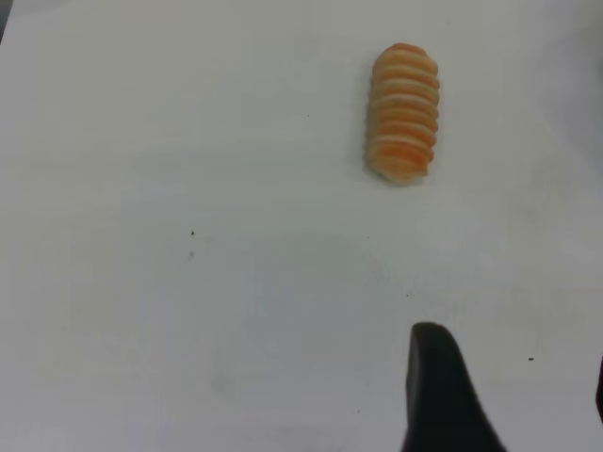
The range from the camera to the spot at [397, 131] is 0.513 m.
For the spot at [49, 95] versus the spot at [127, 314], closer to the camera is the spot at [127, 314].
The spot at [42, 253] has a depth from the camera of 0.500 m.
Along the camera's viewing axis, the spot at [282, 362] is 0.460 m out.
Measured in 3D, the distance from the spot at [282, 362] to the spot at [479, 87] is 0.343 m.
The distance between the lens and the spot at [552, 212] is 0.525 m.
A string stretched from the spot at [127, 314] to the spot at [49, 95] would measure 0.250 m.
The estimated distance from the spot at [397, 131] to the spot at [42, 253] is 0.326 m.
